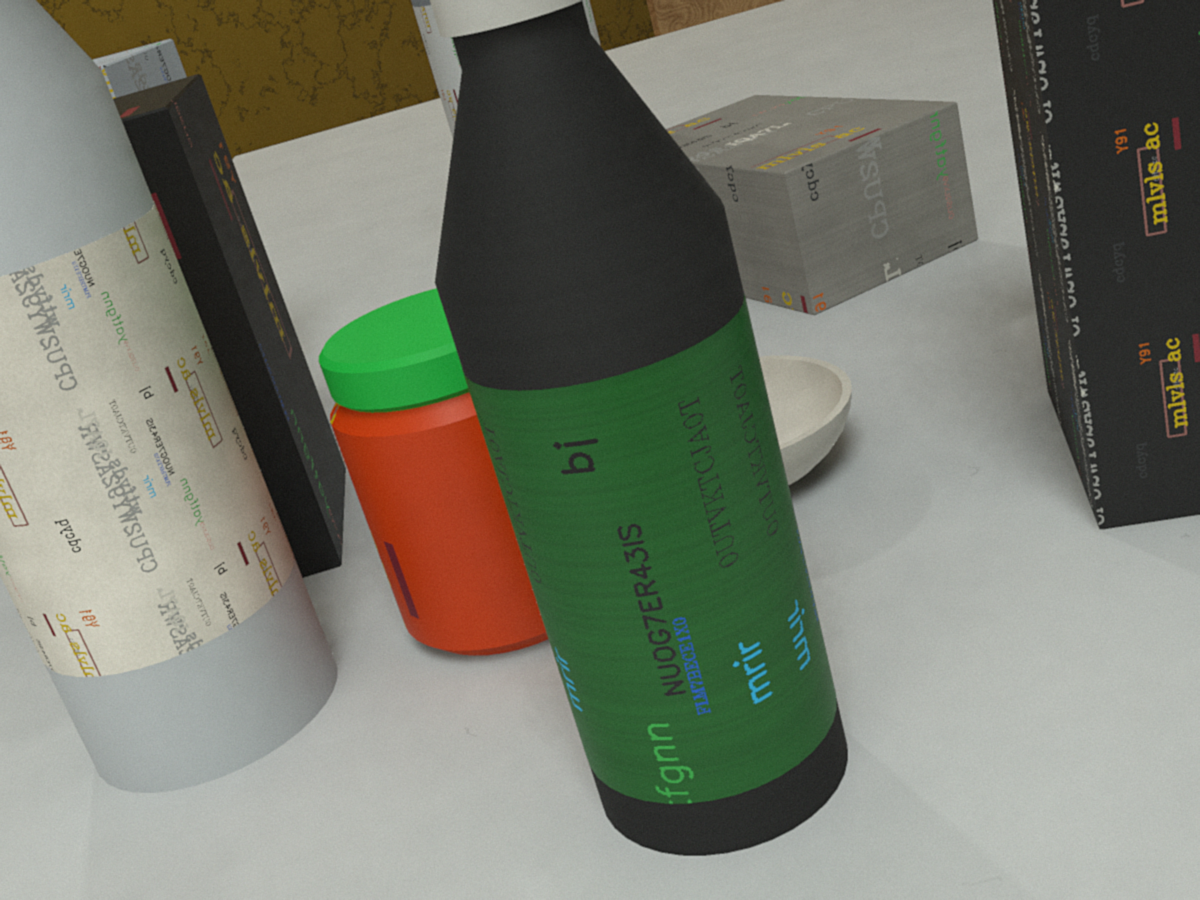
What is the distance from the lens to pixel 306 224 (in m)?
1.07

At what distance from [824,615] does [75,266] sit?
21.6 cm

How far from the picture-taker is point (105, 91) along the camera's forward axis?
355 millimetres

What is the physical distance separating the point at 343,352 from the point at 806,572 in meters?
0.15

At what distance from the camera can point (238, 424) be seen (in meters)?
0.39

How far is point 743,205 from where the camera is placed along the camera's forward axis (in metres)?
0.61

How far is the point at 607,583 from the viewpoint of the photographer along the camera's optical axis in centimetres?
28.3

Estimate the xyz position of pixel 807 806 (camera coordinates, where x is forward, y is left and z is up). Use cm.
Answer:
(31.1, -4.6, -8.0)

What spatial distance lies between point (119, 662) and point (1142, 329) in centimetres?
28.4

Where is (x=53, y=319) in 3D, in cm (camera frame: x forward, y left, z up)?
(34.0, 13.3, 3.2)

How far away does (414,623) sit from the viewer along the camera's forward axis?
1.363ft

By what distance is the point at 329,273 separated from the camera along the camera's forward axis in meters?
0.91

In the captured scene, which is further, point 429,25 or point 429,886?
point 429,25

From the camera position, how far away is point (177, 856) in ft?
1.19

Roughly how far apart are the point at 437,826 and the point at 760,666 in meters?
0.10

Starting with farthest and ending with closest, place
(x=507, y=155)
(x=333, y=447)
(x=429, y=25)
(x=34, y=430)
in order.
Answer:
(x=429, y=25)
(x=333, y=447)
(x=34, y=430)
(x=507, y=155)

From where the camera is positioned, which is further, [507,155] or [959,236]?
[959,236]

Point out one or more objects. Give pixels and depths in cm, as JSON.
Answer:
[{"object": "bottle", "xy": [632, 438], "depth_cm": 26.8}]
